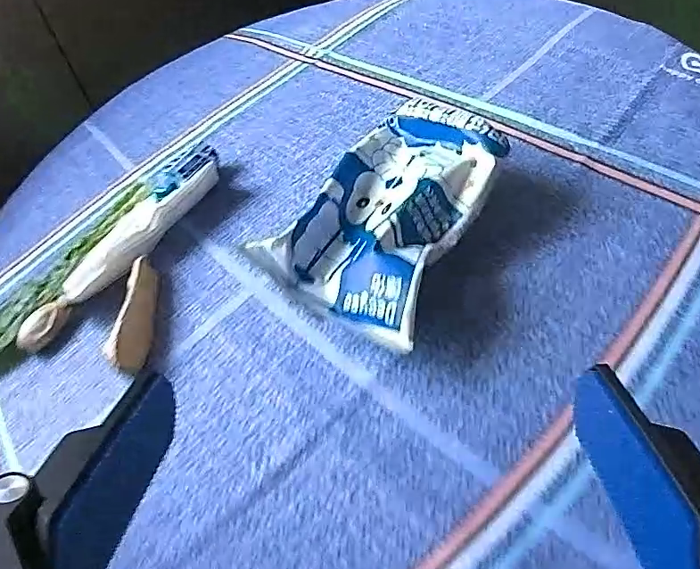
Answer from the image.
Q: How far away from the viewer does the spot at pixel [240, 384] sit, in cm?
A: Roughly 22.8 cm from the viewpoint.
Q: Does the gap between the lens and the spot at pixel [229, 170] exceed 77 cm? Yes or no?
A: No.
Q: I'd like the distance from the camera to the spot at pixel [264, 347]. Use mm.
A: The depth is 237 mm.
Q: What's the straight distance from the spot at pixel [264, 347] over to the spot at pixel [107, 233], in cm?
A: Roughly 14.0 cm in a straight line.
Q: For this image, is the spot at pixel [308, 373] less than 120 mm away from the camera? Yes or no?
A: No.
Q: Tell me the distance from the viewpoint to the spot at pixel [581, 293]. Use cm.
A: About 21.0 cm from the camera.
